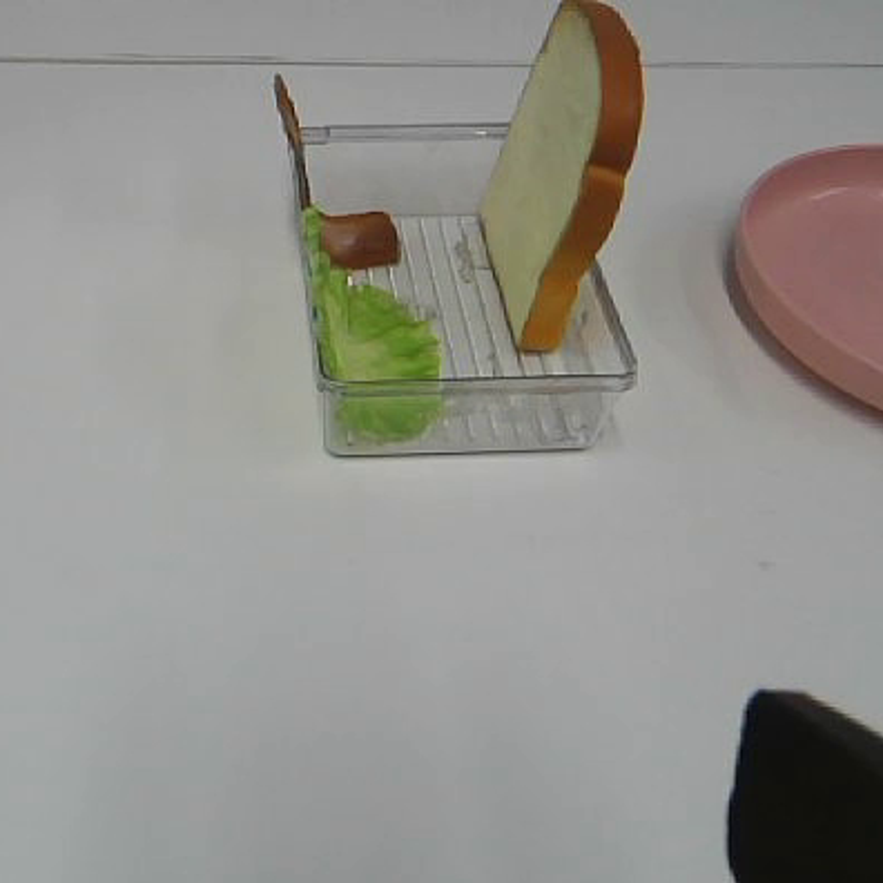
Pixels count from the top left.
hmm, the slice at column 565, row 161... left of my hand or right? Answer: Right, as far as I can tell.
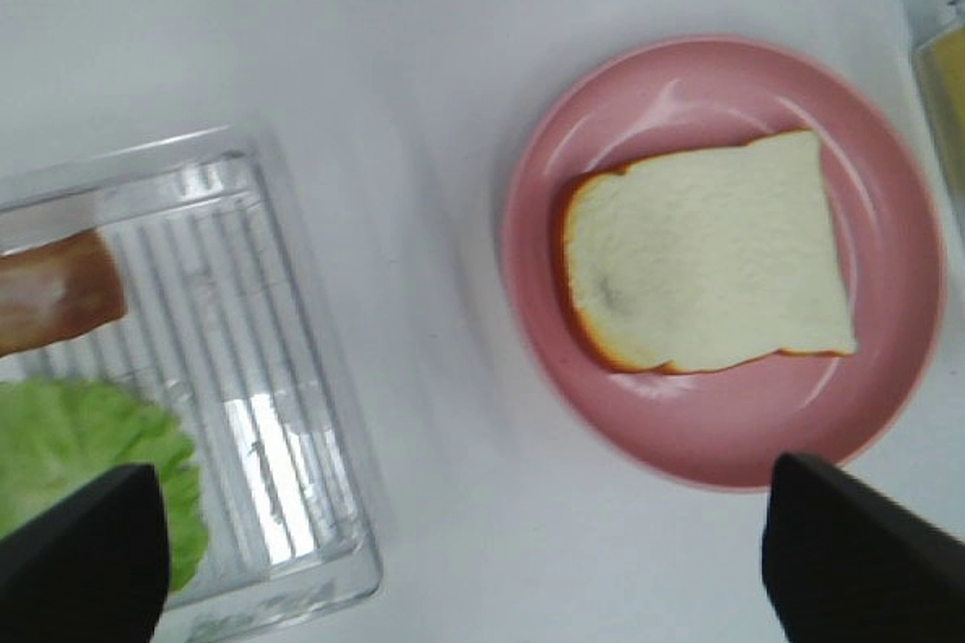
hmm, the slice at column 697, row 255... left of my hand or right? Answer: Right, as far as I can tell.
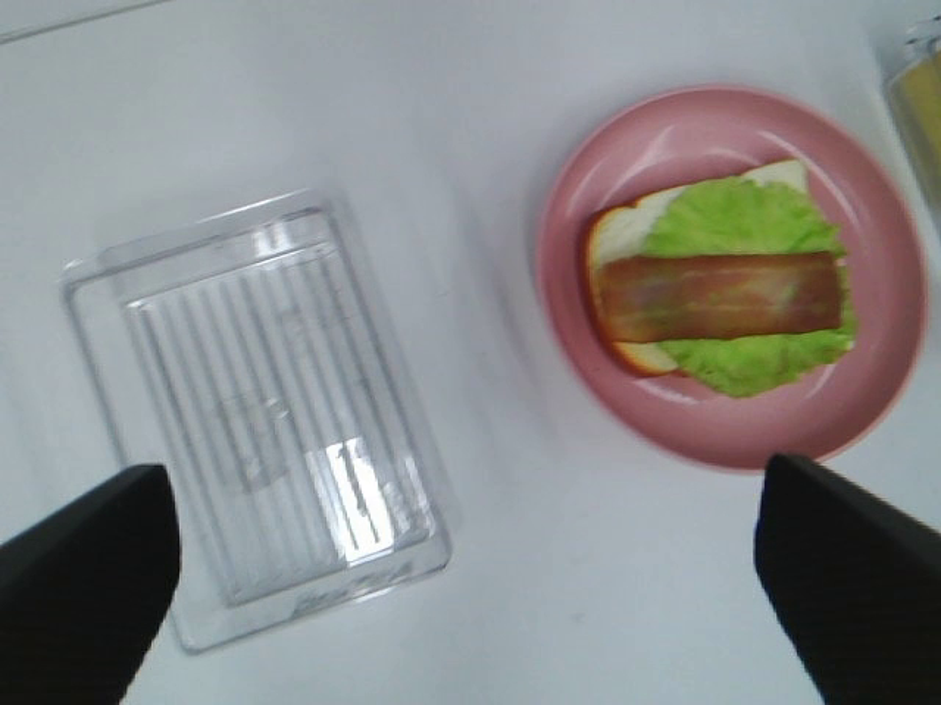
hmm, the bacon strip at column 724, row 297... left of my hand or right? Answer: Right, as far as I can tell.
